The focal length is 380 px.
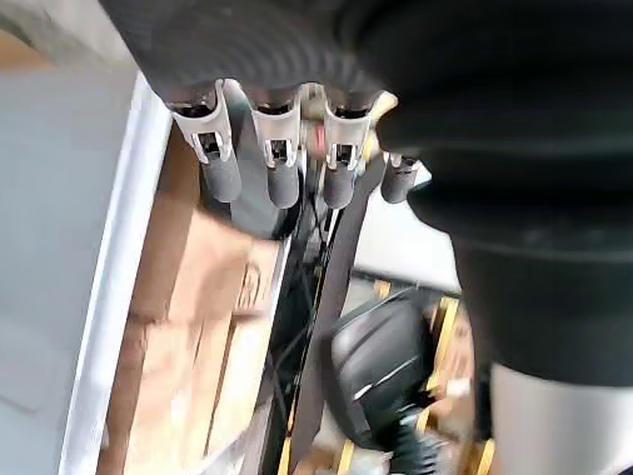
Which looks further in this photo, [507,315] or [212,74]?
[212,74]

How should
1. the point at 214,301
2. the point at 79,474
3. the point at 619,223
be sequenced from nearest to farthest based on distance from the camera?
1. the point at 619,223
2. the point at 79,474
3. the point at 214,301

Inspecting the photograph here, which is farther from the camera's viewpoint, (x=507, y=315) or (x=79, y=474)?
(x=79, y=474)

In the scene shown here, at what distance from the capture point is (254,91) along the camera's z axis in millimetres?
114

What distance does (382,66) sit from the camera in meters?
0.073

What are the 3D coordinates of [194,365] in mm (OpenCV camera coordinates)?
(-146, 155, 446)

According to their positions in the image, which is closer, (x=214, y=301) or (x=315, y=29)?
(x=315, y=29)

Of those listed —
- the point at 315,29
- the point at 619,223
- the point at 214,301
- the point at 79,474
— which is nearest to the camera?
the point at 619,223

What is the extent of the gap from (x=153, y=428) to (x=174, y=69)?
0.405 meters

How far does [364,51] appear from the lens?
0.244 ft

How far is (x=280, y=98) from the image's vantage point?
120 mm

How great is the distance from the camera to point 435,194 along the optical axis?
7.6 centimetres

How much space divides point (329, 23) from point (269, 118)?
0.066 metres

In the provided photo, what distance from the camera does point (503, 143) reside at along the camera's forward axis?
5.9 cm

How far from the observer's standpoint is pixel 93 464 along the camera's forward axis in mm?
336

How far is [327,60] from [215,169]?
85 millimetres

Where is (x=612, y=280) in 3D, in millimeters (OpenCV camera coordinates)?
(47, 7, 59)

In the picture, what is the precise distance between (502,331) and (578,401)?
17 mm

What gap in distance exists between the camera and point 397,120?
0.073m

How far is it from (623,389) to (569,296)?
0.72 inches

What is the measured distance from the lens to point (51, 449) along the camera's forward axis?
13.92 inches

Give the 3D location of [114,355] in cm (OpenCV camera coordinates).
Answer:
(-18.4, 10.8, 34.0)

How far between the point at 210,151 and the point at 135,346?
0.288m
